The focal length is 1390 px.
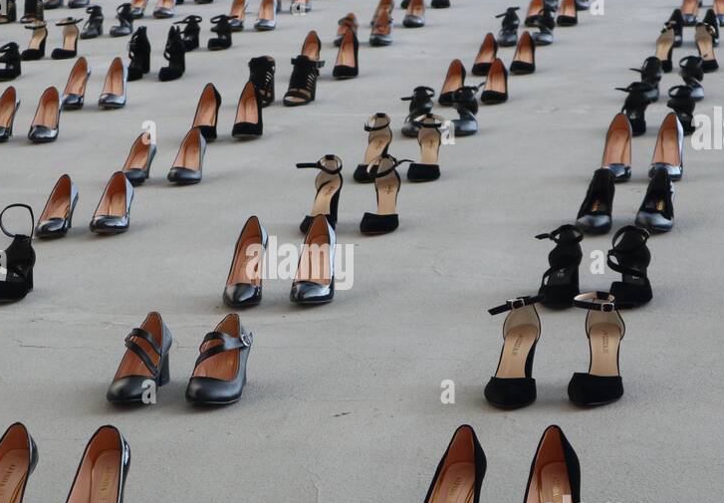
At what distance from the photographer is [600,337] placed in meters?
5.04

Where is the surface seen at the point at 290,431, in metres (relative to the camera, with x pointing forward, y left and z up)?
(4.87, 0.25, -0.64)

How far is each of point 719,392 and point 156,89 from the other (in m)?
7.16

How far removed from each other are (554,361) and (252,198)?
10.1 ft

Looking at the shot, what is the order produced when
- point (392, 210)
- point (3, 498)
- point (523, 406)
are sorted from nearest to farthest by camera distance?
point (3, 498) → point (523, 406) → point (392, 210)

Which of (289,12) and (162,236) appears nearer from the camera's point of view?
(162,236)

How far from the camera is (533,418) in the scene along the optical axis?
15.9 feet

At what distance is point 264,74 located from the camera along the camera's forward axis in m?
10.5

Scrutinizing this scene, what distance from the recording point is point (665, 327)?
574cm

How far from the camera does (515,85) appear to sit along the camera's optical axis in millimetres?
10996

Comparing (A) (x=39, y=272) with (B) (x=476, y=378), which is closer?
(B) (x=476, y=378)

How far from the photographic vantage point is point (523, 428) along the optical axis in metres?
4.78

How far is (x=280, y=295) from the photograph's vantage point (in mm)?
6358

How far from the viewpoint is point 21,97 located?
1122cm

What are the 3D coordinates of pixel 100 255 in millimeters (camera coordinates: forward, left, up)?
(7097, 1347, -20)

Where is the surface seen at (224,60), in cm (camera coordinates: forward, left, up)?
(1241, 123, 170)

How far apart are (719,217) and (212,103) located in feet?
12.2

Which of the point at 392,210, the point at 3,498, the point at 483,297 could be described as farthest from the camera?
the point at 392,210

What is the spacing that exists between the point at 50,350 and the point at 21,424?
1523mm

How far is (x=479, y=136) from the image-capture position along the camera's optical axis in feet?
30.9

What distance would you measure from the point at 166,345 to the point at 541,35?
7990 millimetres

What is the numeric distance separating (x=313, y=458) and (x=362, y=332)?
49.9 inches

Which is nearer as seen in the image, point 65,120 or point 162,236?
point 162,236
